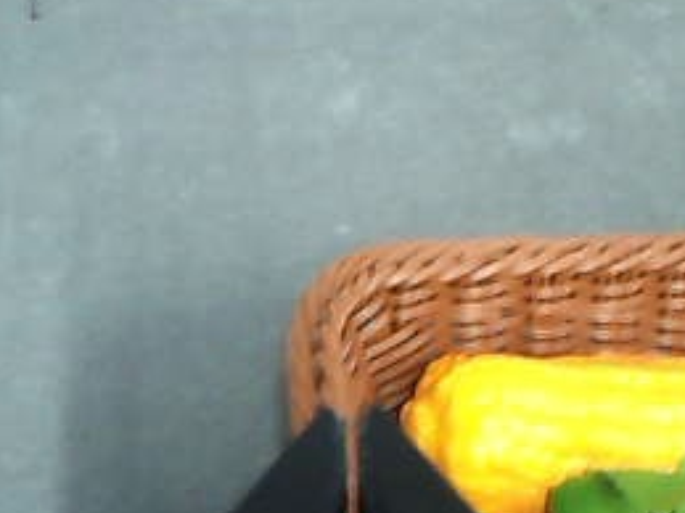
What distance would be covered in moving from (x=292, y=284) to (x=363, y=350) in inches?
3.42

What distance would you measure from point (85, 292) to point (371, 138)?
0.407ft

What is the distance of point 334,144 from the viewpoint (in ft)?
1.477

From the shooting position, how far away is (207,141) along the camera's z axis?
44.5cm

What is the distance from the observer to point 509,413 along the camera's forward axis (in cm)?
30.6

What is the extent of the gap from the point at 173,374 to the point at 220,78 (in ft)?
0.454

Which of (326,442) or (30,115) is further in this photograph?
(30,115)

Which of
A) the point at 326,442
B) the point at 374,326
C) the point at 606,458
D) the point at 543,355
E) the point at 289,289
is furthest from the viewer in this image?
the point at 289,289

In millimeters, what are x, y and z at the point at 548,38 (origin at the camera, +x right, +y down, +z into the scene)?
(88, -93, 503)

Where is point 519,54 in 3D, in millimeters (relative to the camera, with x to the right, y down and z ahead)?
(74, -84, 494)

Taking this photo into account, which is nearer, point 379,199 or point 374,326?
point 374,326

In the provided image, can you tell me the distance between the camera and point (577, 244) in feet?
1.120

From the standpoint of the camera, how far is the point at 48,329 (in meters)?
0.386

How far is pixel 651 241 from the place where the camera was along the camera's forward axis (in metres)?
0.346

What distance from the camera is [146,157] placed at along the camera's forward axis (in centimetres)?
43.8

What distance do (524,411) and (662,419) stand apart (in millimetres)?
37

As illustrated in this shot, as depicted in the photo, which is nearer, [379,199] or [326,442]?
[326,442]

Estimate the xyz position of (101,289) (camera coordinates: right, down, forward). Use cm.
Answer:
(-7.9, 1.1, 39.8)

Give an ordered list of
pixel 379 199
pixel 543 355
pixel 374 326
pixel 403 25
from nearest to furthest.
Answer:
pixel 374 326 < pixel 543 355 < pixel 379 199 < pixel 403 25

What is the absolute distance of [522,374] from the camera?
0.312 meters

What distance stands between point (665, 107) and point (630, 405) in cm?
20.4

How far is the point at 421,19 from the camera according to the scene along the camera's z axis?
50.3 cm

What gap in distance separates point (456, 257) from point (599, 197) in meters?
0.131
